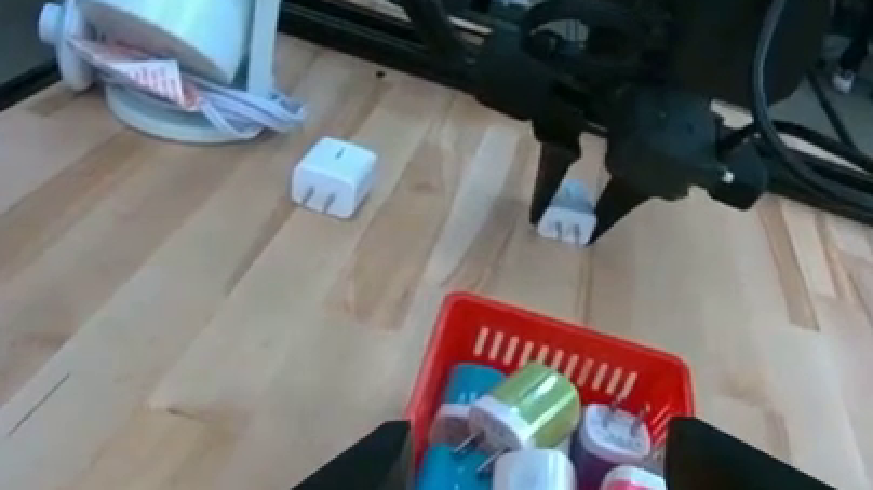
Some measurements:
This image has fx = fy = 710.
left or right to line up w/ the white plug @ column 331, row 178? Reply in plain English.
Left, no doubt.
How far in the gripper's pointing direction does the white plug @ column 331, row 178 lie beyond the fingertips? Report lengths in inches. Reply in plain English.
12.9 in in the pointing direction.
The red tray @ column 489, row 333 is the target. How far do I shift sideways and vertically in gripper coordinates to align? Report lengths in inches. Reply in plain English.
It's 0.4 in to the left and 2.1 in down in the gripper's frame.
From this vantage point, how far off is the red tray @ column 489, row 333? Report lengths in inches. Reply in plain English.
Roughly 12.4 in from the viewpoint.
